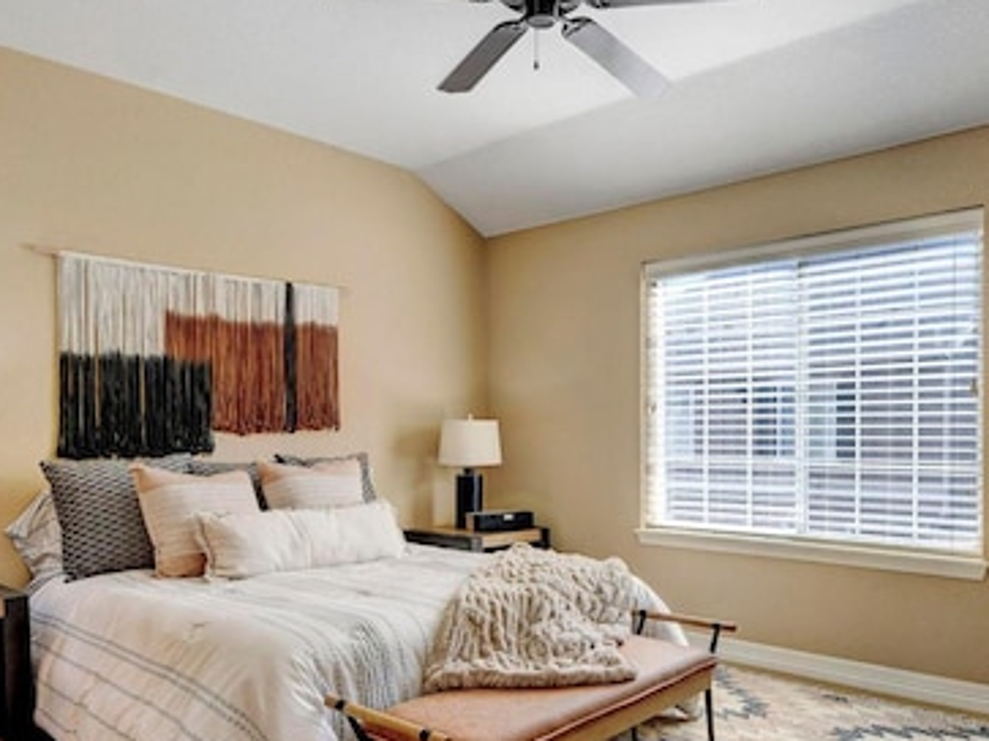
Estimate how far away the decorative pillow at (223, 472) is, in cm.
382.6
